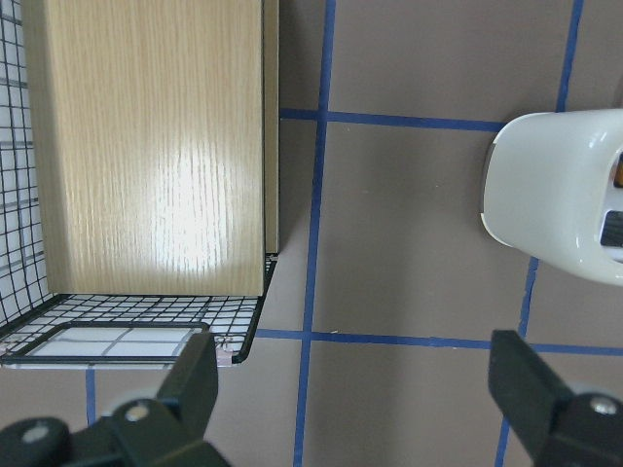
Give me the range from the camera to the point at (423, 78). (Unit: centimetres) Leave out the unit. 45.9
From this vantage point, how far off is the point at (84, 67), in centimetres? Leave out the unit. 35.2
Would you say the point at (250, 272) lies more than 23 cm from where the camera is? Yes
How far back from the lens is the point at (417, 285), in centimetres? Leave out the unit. 48.5
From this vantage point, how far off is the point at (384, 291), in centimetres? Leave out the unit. 48.5
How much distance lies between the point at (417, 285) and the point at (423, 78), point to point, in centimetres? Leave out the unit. 21.6
